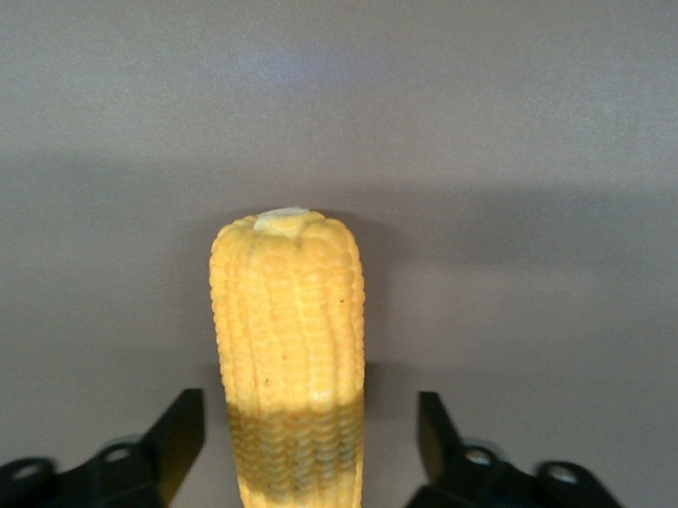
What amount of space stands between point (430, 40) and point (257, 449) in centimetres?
15.0

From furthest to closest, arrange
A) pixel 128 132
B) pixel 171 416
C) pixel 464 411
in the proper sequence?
pixel 464 411 → pixel 128 132 → pixel 171 416

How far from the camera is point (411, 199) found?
0.15 metres

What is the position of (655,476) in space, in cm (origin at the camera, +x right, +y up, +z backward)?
(14.2, -10.0, -18.4)

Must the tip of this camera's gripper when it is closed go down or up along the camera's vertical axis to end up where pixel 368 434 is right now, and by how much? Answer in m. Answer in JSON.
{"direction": "down", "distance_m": 0.020}

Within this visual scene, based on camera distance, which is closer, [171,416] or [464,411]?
[171,416]

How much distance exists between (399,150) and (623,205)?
8.8cm

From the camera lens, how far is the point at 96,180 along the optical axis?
15.6 centimetres

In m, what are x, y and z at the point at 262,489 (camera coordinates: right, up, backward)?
(-0.027, -0.078, -0.136)

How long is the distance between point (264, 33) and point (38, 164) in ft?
0.33

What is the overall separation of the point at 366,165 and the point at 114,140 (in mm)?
94

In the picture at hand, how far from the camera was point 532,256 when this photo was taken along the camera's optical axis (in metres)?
0.16

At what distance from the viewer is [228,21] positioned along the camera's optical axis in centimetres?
14.1

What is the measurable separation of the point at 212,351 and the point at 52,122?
0.352ft

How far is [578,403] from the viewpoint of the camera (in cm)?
17.6

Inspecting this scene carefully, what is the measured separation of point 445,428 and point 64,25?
18.6cm

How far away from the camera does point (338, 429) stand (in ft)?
0.44

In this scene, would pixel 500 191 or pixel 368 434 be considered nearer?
pixel 500 191

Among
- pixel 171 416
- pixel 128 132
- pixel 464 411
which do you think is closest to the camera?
pixel 171 416

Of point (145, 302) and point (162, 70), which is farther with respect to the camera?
point (145, 302)

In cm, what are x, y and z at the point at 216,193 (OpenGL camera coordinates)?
(-4.8, 2.4, -15.6)

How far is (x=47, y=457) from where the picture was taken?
18.7cm

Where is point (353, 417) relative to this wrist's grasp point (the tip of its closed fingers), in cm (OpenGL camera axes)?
(1.5, 0.6, 2.7)

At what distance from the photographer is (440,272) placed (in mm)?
162

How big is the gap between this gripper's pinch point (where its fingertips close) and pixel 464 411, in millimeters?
66

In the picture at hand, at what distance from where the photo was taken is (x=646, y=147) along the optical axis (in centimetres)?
14.9

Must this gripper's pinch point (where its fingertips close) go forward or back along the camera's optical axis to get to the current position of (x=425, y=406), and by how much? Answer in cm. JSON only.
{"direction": "back", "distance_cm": 2.7}
